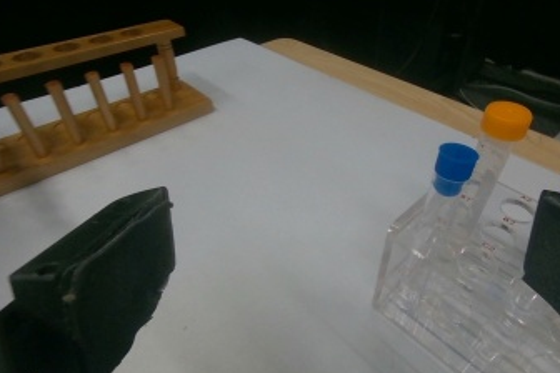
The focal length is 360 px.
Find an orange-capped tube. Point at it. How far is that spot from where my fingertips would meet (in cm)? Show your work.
Where the fingertips would meet: pixel (339, 202), depth ≈ 11.2 cm
Orange-capped tube: pixel (507, 120), depth ≈ 16.7 cm
Ahead = object depth - fingertip depth = 16.7 - 11.2 = 5.5 cm
Right of the fingertips ≈ 8.2 cm
Down from the fingertips ≈ -3.4 cm
Total distance = √(ahead² + right² + down²) = √(5.5² + 8.2² + (-3.4)²) = 10.4 cm
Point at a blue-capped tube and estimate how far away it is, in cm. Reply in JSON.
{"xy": [457, 170], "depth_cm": 15.0}
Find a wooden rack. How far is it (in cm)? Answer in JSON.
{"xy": [65, 107], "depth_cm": 30.9}
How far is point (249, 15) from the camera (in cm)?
115.2
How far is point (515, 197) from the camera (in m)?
0.20
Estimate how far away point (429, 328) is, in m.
0.21
